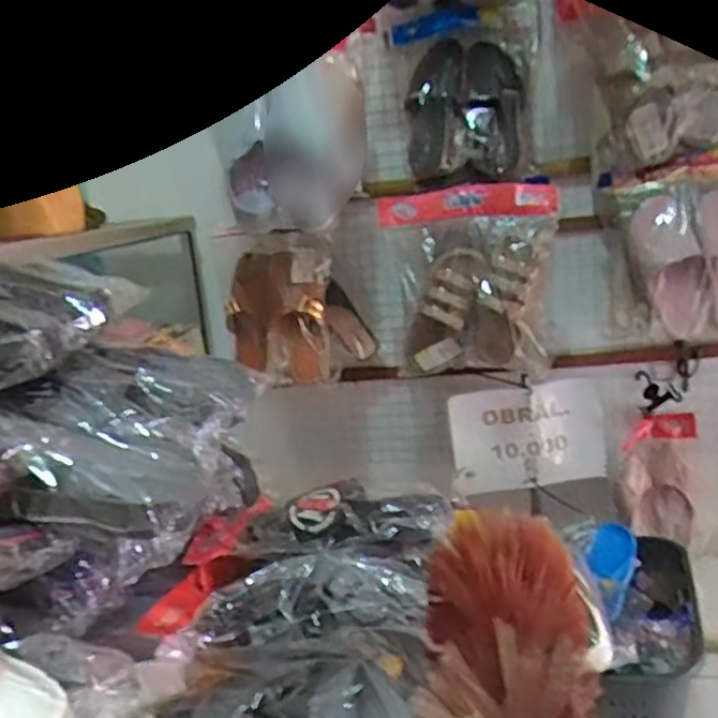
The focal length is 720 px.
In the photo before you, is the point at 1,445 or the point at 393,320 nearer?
the point at 1,445

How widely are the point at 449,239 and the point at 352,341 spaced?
0.346 meters

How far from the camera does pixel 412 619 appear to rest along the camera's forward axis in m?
0.693

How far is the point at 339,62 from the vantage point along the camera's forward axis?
1306 millimetres

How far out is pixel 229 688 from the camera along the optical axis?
58.4 centimetres

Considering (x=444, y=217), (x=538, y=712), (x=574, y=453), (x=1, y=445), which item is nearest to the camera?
(x=538, y=712)

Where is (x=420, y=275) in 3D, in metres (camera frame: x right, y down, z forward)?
(0.115, -0.155, 1.349)

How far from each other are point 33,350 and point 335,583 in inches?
13.97

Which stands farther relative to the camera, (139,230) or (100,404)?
(139,230)

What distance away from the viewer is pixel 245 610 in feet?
2.326

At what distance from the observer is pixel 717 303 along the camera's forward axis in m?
1.259

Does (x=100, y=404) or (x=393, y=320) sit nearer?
(x=100, y=404)

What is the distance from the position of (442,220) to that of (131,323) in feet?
2.037

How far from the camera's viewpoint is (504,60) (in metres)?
1.378

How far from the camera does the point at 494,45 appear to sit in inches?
55.47

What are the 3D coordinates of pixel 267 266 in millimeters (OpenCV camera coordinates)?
(-171, -173, 1350)

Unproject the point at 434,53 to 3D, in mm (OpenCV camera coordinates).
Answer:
(150, -606, 1430)

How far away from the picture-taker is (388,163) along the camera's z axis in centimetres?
156.6

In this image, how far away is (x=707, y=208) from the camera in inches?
50.85

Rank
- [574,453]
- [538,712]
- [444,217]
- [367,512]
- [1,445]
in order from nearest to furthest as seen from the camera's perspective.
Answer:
1. [538,712]
2. [1,445]
3. [367,512]
4. [444,217]
5. [574,453]

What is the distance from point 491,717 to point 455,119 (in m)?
1.147

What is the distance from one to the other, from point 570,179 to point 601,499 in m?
0.686

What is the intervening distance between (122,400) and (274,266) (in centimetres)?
77.4
